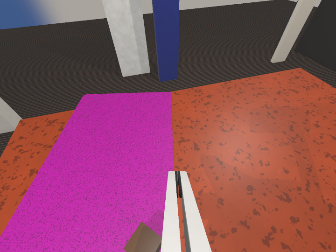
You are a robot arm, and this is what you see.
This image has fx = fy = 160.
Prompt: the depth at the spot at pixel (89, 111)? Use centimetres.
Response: 34.5 centimetres

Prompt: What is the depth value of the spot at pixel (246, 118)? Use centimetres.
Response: 31.7 centimetres

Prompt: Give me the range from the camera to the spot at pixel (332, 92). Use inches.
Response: 14.3 inches

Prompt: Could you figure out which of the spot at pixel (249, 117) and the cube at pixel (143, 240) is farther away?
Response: the spot at pixel (249, 117)

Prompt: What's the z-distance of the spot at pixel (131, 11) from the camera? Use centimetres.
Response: 142.6 centimetres

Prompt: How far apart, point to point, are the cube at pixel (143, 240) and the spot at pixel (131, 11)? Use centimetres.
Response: 174.0 centimetres

